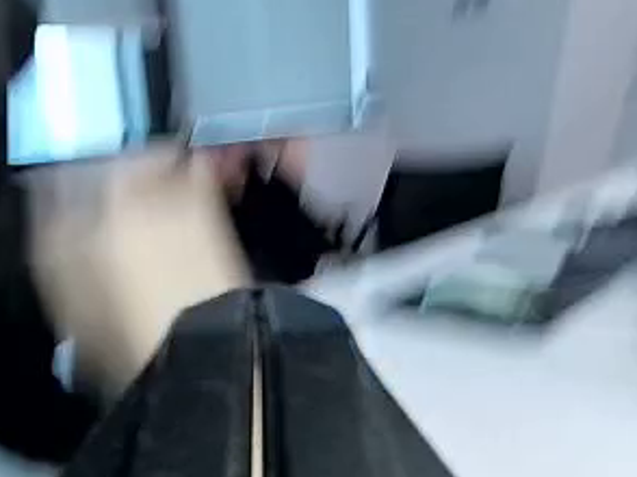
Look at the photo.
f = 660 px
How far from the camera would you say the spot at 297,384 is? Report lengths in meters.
0.067 m
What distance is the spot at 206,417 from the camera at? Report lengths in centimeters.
6.2 cm
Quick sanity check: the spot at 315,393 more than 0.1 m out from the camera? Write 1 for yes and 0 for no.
0
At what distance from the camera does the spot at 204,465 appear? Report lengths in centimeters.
5.8 cm
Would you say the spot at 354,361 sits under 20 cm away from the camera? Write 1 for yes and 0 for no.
1
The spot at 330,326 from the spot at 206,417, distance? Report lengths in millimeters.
21 mm
